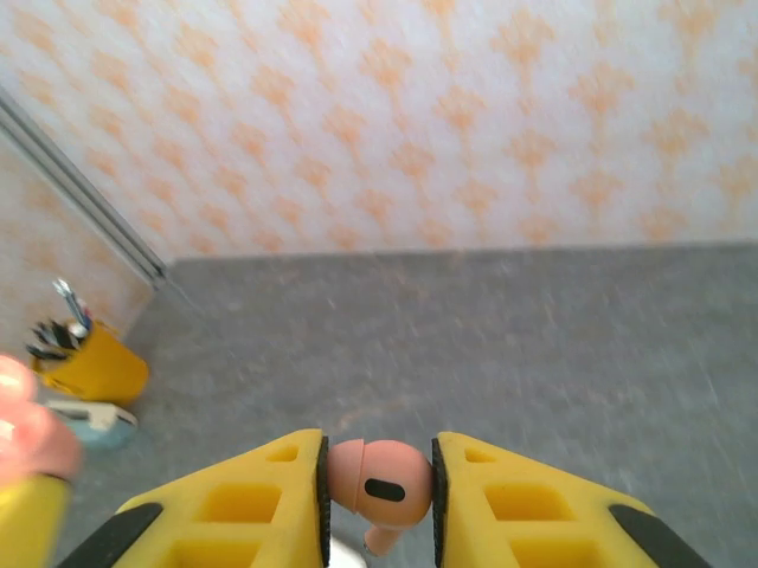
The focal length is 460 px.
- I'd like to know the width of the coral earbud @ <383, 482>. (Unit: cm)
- 1.7 centimeters
